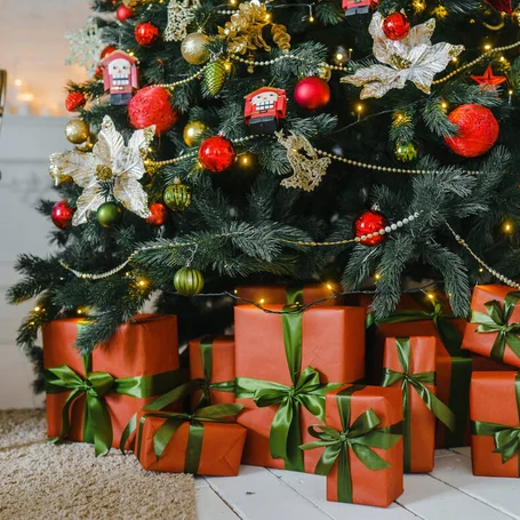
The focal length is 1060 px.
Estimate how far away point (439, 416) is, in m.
1.882
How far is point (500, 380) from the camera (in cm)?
186.5
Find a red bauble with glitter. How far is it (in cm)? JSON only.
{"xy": [473, 130], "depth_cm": 193.8}
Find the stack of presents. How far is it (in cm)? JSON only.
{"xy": [368, 388], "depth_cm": 180.6}
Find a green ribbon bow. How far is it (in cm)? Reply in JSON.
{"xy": [290, 393], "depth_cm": 191.5}
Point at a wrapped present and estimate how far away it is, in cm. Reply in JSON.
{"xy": [292, 375], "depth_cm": 192.1}
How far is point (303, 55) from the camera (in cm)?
200.5
